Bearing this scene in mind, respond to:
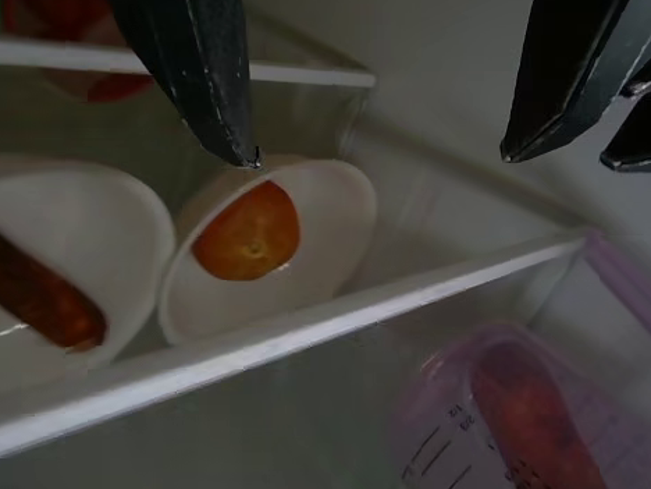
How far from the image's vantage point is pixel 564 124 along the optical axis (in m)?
0.086

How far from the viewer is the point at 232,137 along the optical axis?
96 mm

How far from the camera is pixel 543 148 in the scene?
0.098 m

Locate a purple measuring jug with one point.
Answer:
(541, 438)

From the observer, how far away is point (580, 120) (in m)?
0.085

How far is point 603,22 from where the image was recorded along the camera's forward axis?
68 mm

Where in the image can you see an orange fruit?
(263, 236)

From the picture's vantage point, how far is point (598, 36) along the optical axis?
0.069 m
